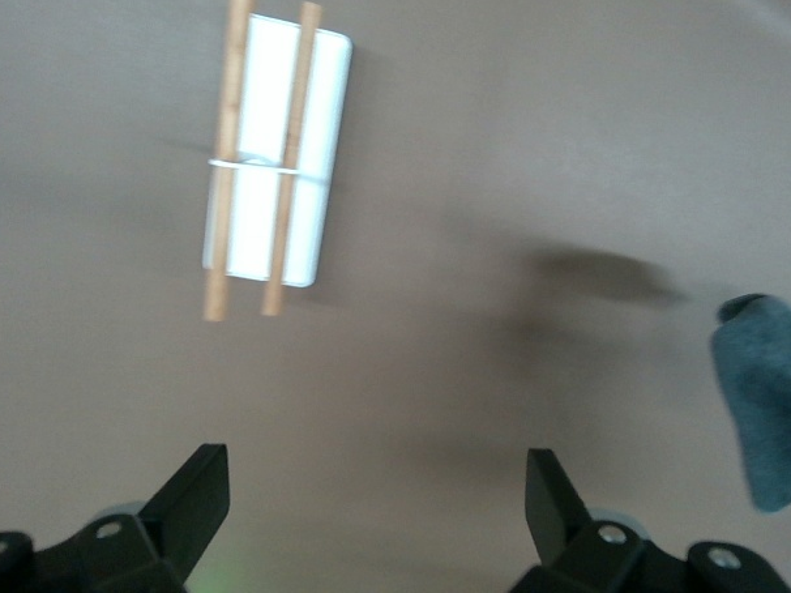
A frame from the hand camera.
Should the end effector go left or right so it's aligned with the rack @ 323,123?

Left, I think.

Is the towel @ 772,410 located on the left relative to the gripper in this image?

nope

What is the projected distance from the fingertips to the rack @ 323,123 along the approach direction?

Looks like 32.5 centimetres.

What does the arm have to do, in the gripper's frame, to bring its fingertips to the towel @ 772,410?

You'd move 27.4 centimetres right, 4.7 centimetres down and 19.8 centimetres forward.

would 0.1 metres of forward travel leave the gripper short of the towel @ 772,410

yep

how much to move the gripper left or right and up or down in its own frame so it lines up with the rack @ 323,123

Aligning the claw with the rack @ 323,123 in gripper coordinates takes 7.2 centimetres left and 18.5 centimetres up.

